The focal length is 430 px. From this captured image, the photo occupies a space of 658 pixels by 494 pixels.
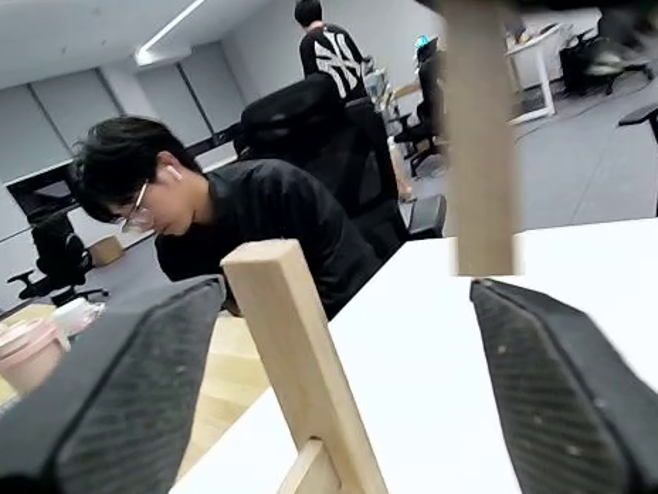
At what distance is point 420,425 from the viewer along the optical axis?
0.384 meters

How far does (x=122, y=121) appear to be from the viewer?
0.845m

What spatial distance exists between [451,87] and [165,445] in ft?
0.439

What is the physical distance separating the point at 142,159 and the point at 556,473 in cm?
87.6

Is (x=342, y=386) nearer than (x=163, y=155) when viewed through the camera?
Yes

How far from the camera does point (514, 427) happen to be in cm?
7.8

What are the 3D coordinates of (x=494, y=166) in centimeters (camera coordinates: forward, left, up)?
(14.6, -5.6, 2.7)

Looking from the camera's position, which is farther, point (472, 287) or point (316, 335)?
point (316, 335)

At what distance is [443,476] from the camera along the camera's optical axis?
13.06 inches

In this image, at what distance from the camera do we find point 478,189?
148 millimetres

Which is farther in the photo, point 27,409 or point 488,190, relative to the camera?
point 488,190

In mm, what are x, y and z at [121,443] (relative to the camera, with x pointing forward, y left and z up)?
(61, 29, -28)

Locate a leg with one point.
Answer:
[309,402]

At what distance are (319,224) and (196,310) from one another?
809 mm

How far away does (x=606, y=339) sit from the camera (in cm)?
6.4

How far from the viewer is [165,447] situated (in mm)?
72

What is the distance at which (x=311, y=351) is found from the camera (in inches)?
6.77

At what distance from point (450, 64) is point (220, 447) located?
0.455m
